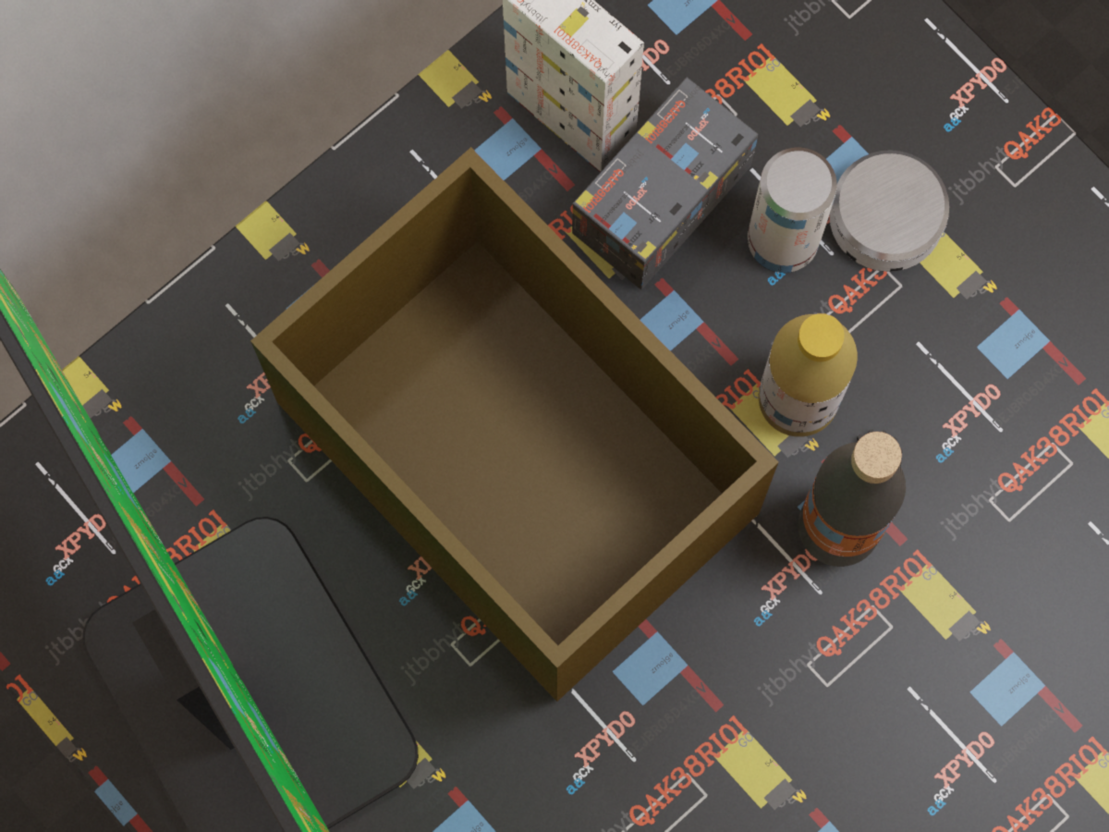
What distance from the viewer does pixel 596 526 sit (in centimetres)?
187.8

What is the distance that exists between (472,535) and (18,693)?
0.342 metres

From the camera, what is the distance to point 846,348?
1.768 metres

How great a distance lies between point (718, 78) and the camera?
77.27 inches

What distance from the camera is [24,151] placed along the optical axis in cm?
213.6

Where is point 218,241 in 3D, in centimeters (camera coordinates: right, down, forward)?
(-24.9, -12.9, 193.3)

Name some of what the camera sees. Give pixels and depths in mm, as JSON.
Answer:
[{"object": "box", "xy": [575, 73], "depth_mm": 1796}, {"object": "can", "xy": [791, 209], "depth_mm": 1797}]

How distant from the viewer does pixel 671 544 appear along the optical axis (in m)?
1.705

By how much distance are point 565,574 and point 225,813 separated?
0.961 ft

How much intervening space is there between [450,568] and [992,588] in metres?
0.398

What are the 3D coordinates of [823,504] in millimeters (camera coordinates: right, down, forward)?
(180, 59, 1741)

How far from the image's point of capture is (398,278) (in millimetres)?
1849

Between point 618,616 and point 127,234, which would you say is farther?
point 127,234

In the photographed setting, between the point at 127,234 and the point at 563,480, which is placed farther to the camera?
the point at 127,234

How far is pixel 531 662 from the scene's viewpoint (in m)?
1.791

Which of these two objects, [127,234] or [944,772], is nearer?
[944,772]

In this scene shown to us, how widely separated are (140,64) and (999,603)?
84.4 centimetres

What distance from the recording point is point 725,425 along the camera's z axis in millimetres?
1724
